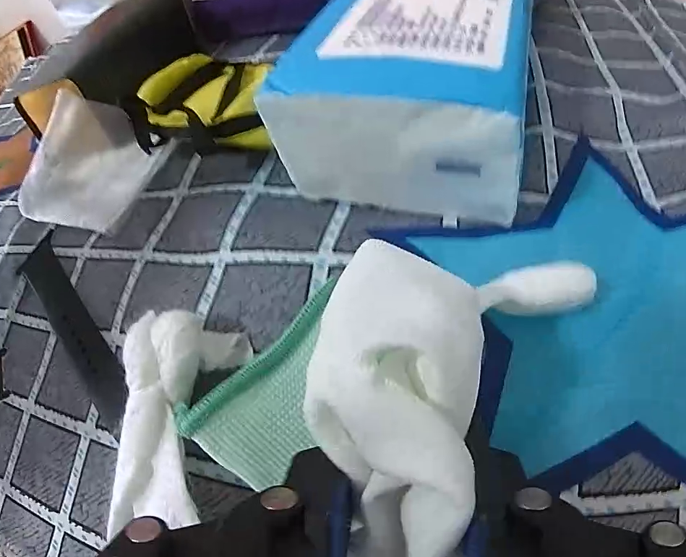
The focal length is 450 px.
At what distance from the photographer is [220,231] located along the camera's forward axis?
0.183 metres

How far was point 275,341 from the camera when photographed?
0.486 ft

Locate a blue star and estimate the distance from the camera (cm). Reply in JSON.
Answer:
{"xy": [607, 359], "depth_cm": 11.8}

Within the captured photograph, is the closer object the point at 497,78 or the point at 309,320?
the point at 497,78

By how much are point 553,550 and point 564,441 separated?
0.190 feet

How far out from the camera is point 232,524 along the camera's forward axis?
7.1 centimetres

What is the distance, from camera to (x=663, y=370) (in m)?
0.110

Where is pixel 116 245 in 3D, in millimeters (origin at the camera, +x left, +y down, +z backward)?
(109, -17, -195)

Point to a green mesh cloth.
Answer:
[253, 409]

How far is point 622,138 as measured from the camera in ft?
0.558

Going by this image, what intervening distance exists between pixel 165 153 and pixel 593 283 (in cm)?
21.4

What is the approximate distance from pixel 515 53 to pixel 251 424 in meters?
0.146

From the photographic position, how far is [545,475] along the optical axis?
0.105m

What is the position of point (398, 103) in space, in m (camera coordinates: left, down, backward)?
(-0.015, -0.053, -0.126)

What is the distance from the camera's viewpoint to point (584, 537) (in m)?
0.059

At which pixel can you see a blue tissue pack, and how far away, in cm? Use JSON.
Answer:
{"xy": [419, 99], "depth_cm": 12.2}

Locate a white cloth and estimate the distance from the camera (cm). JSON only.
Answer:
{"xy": [397, 388], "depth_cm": 9.0}

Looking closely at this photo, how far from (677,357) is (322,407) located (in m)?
0.112

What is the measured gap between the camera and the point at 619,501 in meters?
0.096

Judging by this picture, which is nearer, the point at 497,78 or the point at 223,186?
the point at 497,78

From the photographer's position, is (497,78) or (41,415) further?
(41,415)
